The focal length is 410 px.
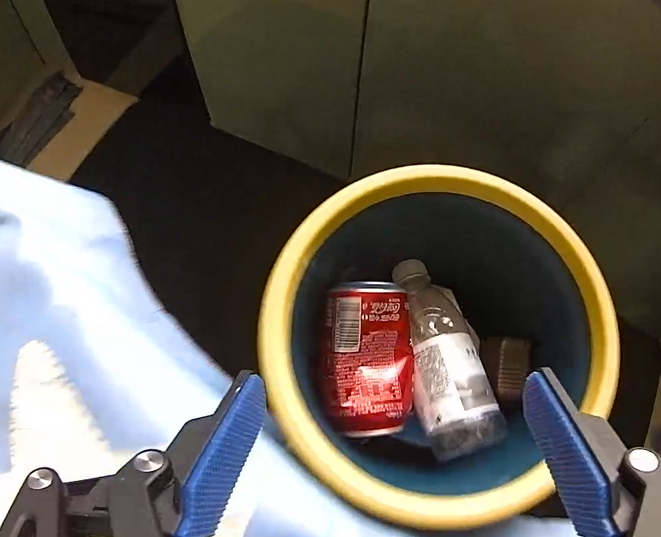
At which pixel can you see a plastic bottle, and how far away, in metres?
(451, 362), 0.302 metres

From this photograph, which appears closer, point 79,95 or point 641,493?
point 641,493

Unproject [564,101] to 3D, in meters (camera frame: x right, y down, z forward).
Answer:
(0.306, -0.228, 0.456)

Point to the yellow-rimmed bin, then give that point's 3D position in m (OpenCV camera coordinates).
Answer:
(441, 502), at (0.059, 0.133, 0.200)

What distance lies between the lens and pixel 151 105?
1101mm

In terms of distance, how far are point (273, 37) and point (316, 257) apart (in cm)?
53.8

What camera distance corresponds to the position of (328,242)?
272mm

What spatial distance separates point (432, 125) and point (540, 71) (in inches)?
8.84

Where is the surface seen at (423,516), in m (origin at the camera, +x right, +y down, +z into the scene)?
(0.047, 0.138, 0.195)

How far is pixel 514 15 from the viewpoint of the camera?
39.0 centimetres

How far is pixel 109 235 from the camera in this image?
0.303m

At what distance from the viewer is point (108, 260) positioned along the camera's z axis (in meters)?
0.281

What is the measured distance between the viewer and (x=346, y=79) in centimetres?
64.7

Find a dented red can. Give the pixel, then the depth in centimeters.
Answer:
[367, 362], 29.7 centimeters

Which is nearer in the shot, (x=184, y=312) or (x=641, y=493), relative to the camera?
(x=641, y=493)

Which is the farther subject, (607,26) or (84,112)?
(84,112)

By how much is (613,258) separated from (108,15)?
1247 mm

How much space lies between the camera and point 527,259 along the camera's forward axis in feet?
0.975

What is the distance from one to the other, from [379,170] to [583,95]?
466mm

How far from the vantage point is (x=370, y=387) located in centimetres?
29.4
